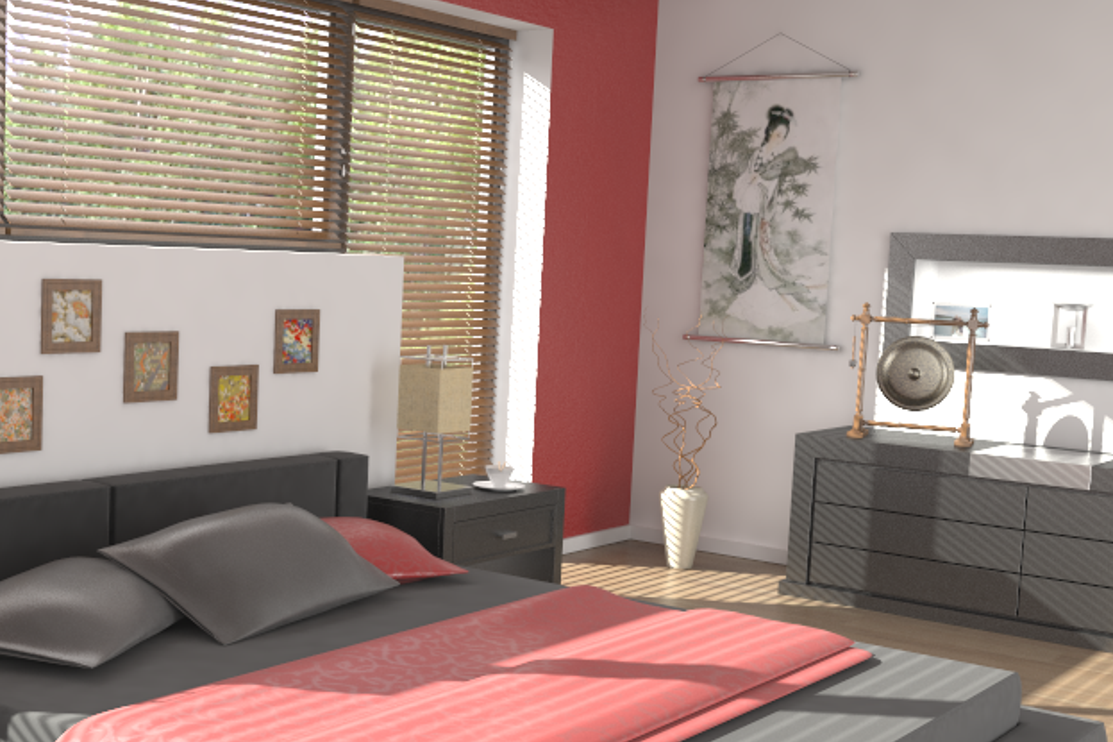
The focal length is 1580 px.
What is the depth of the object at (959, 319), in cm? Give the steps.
Opposite edges: (932, 326), (990, 326)
Real size ≈ 22.5 cm
Size in the image = 990 - 932 = 58 px
Depth = focal length * real size / size in the image = 1580 * 22.5 / 58 = 612.9 cm
